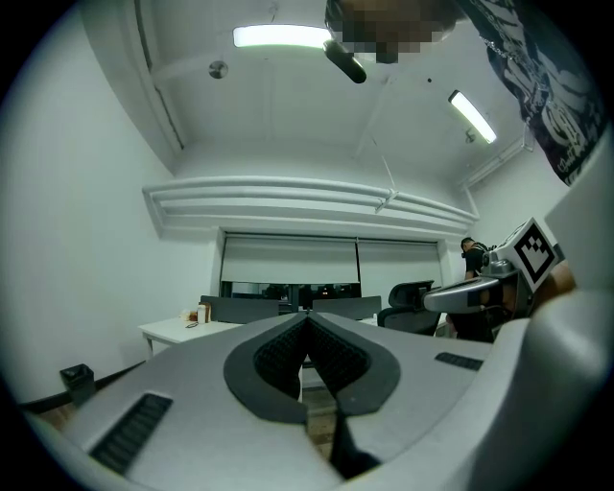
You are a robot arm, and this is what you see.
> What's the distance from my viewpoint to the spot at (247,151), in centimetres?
Approximately 182.1 cm.
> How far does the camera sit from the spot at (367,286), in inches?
Roughly 71.4 in.
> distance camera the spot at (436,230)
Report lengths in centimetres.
Estimated at 207.6 cm.
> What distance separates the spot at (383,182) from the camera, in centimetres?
204.5 cm, roughly.
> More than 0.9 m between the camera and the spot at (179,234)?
Yes
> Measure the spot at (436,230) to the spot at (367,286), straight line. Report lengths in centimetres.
Roughly 174.1 cm.
